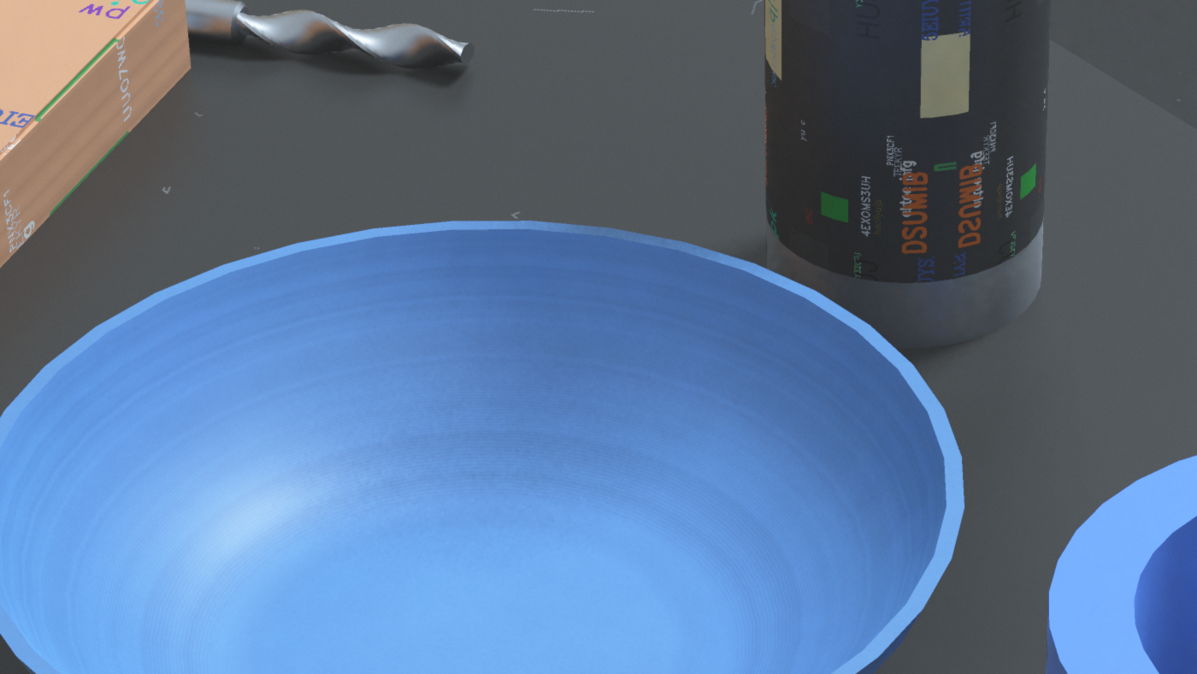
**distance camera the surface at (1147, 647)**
~0.731 metres

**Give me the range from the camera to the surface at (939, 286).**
~0.853 metres

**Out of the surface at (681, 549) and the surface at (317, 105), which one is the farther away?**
The surface at (317, 105)

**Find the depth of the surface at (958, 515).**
~0.746 metres

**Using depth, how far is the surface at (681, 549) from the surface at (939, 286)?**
~0.088 metres

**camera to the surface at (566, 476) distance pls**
~0.815 metres

